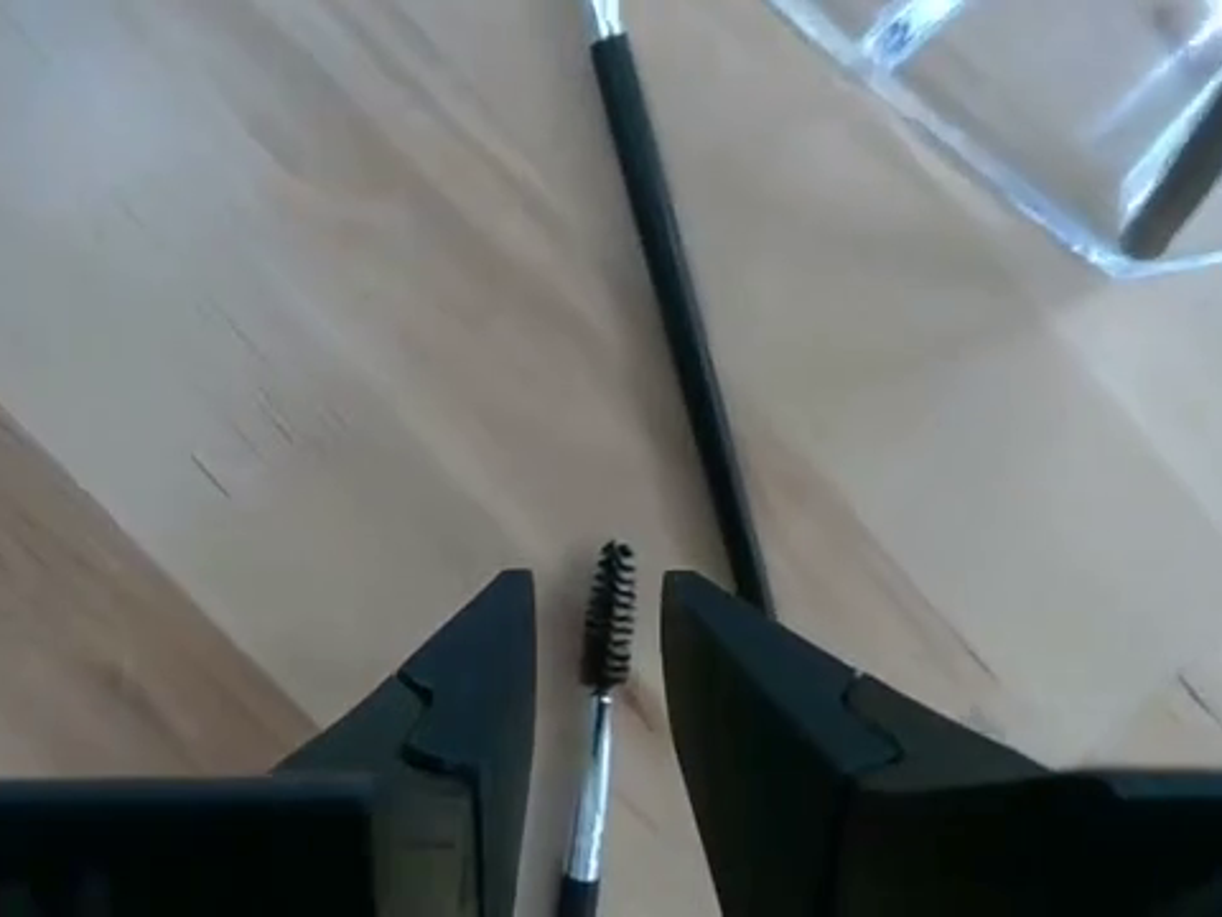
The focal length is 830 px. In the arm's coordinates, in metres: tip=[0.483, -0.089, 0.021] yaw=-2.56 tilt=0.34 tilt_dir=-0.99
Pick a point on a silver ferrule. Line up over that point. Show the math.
Silver ferrule: pixel (599, 765)
Spot straight below the gripper: (599, 575)
Gap right in the picture ≈ 0.000 m
Gap up in the picture ≈ -0.031 m
Picture right, in the arm's axes = (cos(yaw), sin(yaw)) = (cos(-2.56), sin(-2.56)) = (-0.836, -0.549)
Picture up, in the arm's axes = (-sin(yaw), cos(yaw)) = (0.549, -0.836)
Move = gap right × picture right + gap up × picture up = 0.000 × (-0.836, -0.549) + (-0.031) × (0.549, -0.836) = (-0.017, 0.026) m
Goal = tip + move = (0.483, -0.089) + (-0.017, 0.026) = (0.466, -0.063) m
Distance to move = √((-0.017)² + 0.026²) = 0.031 m
Lined up to begin with (within 0.02 m)? 0.031 ≥ 0.02, so no
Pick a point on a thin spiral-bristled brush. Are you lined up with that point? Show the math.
Thin spiral-bristled brush: pixel (609, 612)
Spot straight below the gripper: (599, 575)
Gap right in the picture ≈ 0.001 m
Gap up in the picture ≈ -0.006 m
Picture right, in the arm's axes = (cos(yaw), sin(yaw)) = (cos(-2.56), sin(-2.56)) = (-0.836, -0.549)
Picture up, in the arm's axes = (-sin(yaw), cos(yaw)) = (0.549, -0.836)
Move = gap right × picture right + gap up × picture up = 0.001 × (-0.836, -0.549) + (-0.006) × (0.549, -0.836) = (-0.004, 0.004) m
Goal = tip + move = (0.483, -0.089) + (-0.004, 0.004) = (0.479, -0.085) m
Distance to move = √((-0.004)² + 0.004²) = 0.006 m
Lined up (within 0.02 m)? 0.006 < 0.02, so yes
